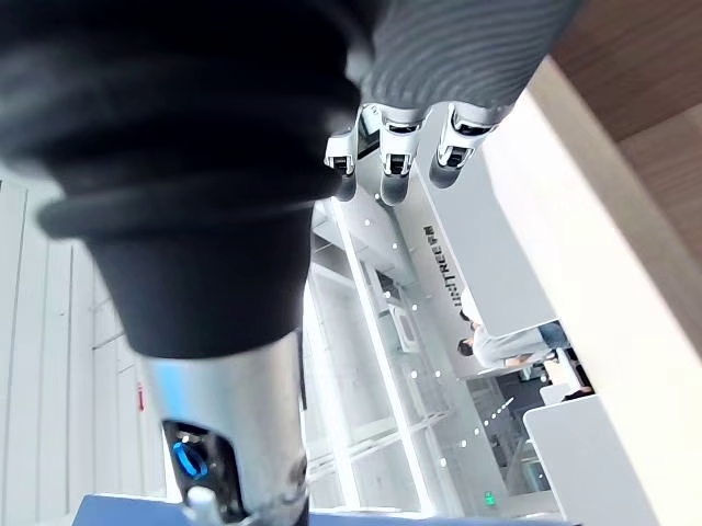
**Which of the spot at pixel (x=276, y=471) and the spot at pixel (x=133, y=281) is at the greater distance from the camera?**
Probably the spot at pixel (x=276, y=471).

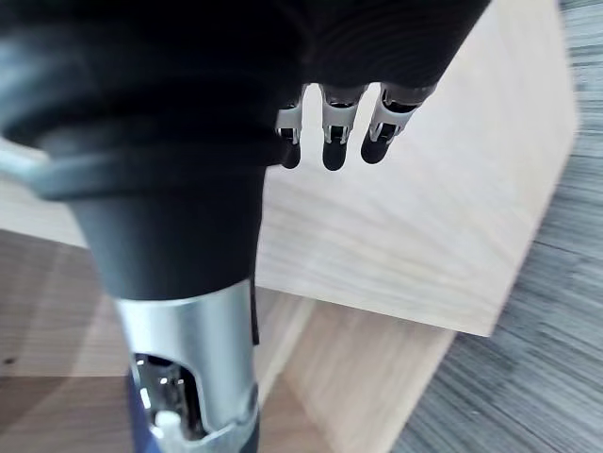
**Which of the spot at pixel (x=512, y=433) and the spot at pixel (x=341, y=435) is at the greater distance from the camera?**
Probably the spot at pixel (x=341, y=435).

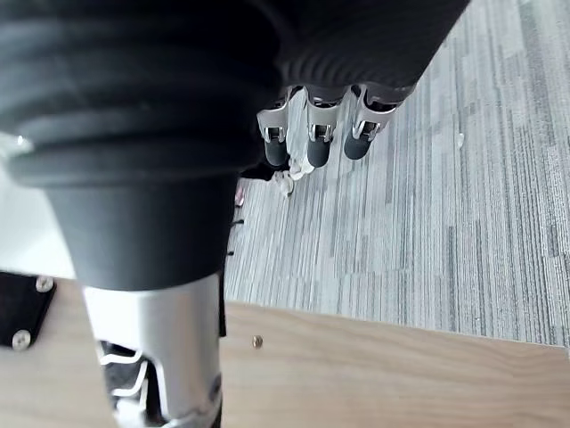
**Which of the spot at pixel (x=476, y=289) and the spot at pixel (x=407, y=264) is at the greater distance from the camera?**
Probably the spot at pixel (x=407, y=264).

